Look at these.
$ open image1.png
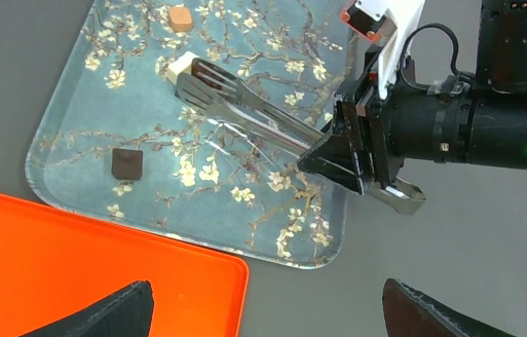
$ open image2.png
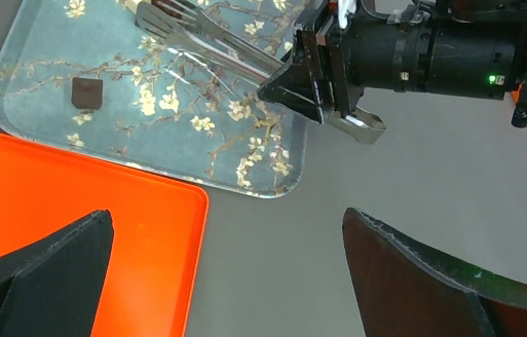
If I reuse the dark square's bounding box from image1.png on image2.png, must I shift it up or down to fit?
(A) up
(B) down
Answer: A
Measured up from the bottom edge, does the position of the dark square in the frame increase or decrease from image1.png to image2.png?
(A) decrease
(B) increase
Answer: B
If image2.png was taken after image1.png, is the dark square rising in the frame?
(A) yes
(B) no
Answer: A
